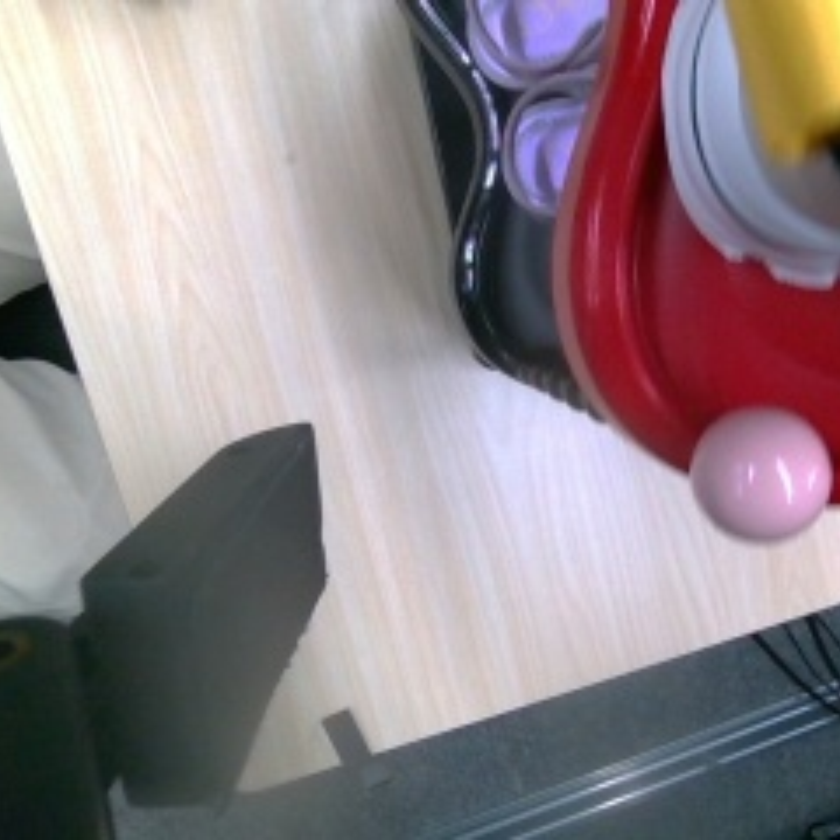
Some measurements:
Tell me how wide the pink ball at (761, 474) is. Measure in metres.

Around 0.030 metres, I'd say.

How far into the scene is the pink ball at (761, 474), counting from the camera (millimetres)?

Maybe 166 millimetres.

